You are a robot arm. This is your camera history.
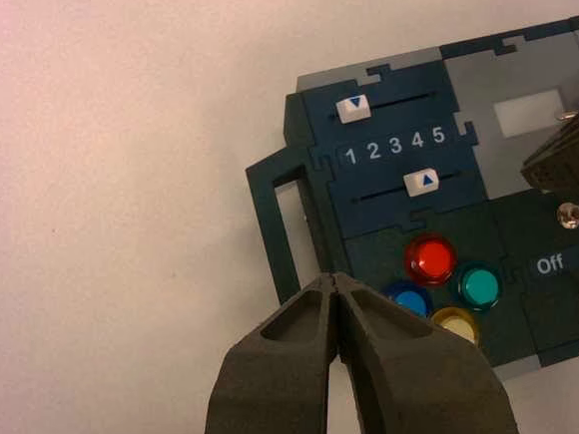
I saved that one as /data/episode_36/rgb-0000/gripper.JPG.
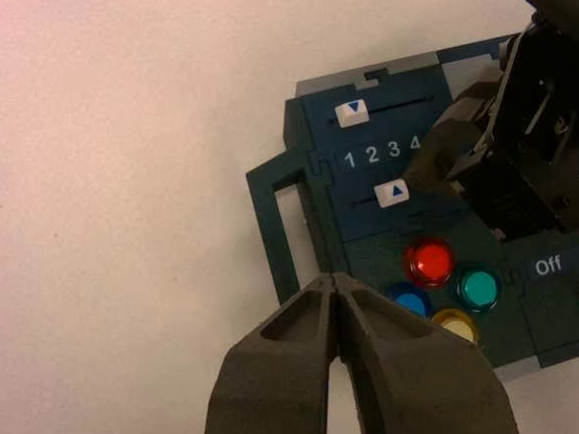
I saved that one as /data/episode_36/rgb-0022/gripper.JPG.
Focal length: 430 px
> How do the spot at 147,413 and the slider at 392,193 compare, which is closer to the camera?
The slider at 392,193.
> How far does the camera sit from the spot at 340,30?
38.4 cm.
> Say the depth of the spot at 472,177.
15.6 cm.
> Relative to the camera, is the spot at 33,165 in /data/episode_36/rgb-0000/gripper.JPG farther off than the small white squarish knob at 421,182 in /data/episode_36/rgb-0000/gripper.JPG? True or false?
True.
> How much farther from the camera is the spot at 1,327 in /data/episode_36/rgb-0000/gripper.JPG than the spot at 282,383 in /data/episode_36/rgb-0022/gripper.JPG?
25.9 cm.
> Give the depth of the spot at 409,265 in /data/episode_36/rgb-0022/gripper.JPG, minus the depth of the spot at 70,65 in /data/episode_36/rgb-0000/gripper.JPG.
-9.9 cm.
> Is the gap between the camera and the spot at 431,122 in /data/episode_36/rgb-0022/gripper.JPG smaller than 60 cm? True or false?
True.
